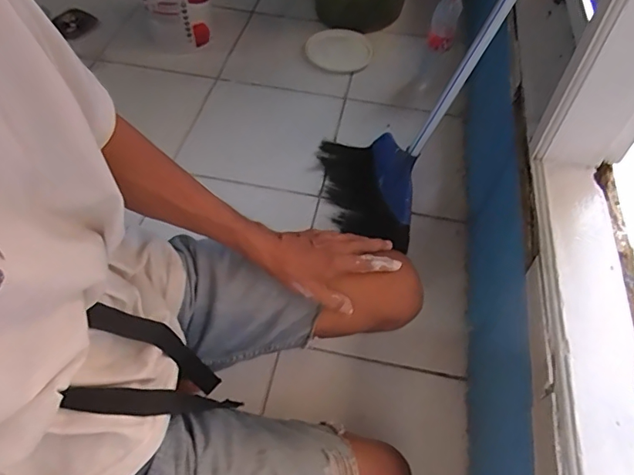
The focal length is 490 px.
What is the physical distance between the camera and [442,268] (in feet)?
2.997

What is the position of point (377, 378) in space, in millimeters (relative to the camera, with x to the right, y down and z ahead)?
(97, 226, 781)

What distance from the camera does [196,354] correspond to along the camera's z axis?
568 millimetres

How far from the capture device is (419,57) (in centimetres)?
135.8

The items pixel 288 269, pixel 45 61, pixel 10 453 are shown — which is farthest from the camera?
pixel 288 269

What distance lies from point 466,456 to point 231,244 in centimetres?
48.4

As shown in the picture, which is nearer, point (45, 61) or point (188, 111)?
point (45, 61)

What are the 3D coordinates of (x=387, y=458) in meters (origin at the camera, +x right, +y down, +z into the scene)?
(0.088, 0.274, 0.603)

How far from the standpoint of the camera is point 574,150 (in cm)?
73.1

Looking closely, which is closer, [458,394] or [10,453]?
[10,453]

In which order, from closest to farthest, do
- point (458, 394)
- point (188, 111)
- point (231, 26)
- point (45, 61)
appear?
1. point (45, 61)
2. point (458, 394)
3. point (188, 111)
4. point (231, 26)

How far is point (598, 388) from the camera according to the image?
486 mm

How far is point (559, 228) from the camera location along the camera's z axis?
1.981ft

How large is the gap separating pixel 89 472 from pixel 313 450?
0.243m

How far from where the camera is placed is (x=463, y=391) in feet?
2.526

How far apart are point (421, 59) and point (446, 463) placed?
3.435 feet

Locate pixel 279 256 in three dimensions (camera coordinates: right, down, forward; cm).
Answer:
(-4.2, 2.1, 54.8)

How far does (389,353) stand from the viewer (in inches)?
31.66

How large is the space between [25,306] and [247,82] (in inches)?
41.72

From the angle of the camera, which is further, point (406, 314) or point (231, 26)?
point (231, 26)

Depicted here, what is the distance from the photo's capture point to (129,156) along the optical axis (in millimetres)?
472

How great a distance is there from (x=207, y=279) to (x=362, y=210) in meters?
0.455

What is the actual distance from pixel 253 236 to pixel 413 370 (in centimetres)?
39.8
